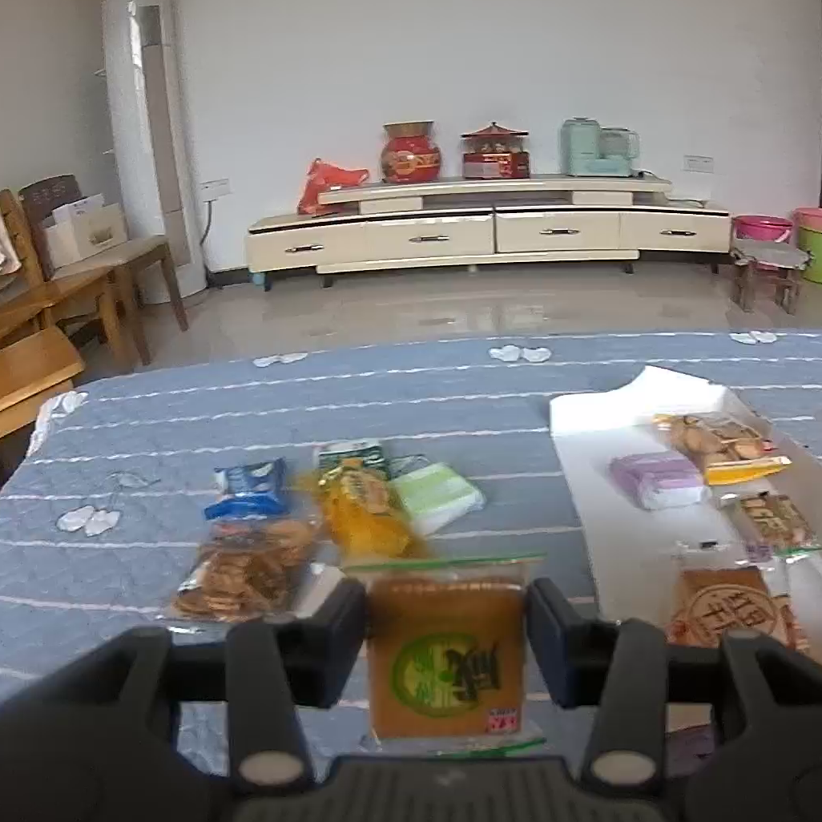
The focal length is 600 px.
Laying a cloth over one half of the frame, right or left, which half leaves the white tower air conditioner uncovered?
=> right
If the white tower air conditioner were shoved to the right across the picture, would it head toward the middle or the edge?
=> the middle
